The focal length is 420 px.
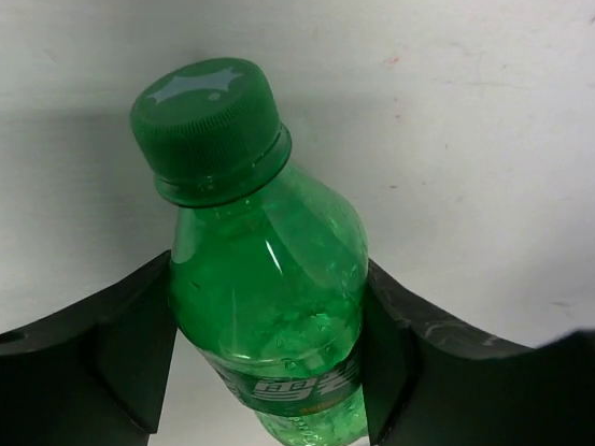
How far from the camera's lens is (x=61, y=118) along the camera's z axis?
0.394 ft

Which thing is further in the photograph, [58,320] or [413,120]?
[413,120]

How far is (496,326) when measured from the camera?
0.879ft

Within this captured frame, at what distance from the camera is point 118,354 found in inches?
3.57

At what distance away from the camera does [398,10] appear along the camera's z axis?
130mm

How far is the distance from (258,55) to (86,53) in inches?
1.90

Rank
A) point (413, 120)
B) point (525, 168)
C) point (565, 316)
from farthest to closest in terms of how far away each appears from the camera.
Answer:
point (565, 316), point (525, 168), point (413, 120)

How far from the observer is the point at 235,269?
4.14 inches

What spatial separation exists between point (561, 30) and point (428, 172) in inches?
2.62

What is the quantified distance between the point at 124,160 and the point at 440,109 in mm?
113

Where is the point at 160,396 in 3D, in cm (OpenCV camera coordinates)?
(-4.0, 5.0, 12.2)

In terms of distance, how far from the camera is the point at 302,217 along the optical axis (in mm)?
108

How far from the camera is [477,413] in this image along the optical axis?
0.057 m

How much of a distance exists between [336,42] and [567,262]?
200 mm

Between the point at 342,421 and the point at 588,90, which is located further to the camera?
the point at 588,90

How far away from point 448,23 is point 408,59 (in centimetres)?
1.6

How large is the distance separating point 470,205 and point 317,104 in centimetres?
9.4

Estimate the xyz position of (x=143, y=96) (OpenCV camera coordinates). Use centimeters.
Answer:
(-3.7, -3.1, 10.0)

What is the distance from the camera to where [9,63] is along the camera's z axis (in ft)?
0.354

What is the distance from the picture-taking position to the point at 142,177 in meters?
0.139

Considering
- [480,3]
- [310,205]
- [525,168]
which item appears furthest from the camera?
[525,168]

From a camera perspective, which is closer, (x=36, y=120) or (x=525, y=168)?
(x=36, y=120)

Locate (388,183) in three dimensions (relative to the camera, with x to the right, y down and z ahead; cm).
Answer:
(3.7, -1.6, 17.1)
